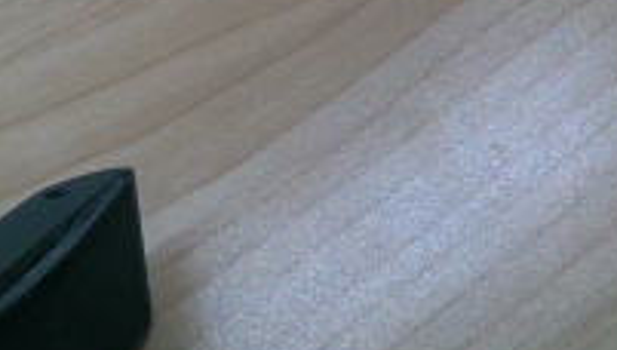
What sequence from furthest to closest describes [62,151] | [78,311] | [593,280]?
[62,151] → [593,280] → [78,311]

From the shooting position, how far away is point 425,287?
0.322ft

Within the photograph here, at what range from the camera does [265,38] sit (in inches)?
4.73

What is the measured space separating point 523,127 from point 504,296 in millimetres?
29

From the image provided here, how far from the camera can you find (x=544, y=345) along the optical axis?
0.303 ft

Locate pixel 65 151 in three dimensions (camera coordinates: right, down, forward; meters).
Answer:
(-0.039, -0.004, 0.115)

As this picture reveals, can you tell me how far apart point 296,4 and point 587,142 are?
0.057m

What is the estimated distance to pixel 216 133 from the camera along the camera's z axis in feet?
0.371

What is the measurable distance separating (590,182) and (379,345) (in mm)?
42

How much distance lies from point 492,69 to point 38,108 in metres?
0.078

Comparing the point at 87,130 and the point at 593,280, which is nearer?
the point at 593,280

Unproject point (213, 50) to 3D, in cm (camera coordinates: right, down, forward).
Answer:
(-1.6, -2.2, 12.0)

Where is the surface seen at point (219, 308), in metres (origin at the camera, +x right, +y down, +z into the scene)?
(-0.013, 0.019, 0.101)

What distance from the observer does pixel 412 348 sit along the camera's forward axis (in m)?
0.095

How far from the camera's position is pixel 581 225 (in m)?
0.099

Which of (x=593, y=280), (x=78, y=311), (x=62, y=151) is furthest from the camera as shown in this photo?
(x=62, y=151)

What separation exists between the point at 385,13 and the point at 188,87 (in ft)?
0.122

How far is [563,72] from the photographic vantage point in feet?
0.360

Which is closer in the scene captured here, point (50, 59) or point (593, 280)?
point (593, 280)

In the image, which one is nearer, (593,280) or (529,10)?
(593,280)

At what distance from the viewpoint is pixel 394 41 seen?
116mm

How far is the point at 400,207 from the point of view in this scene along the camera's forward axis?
10.4 centimetres
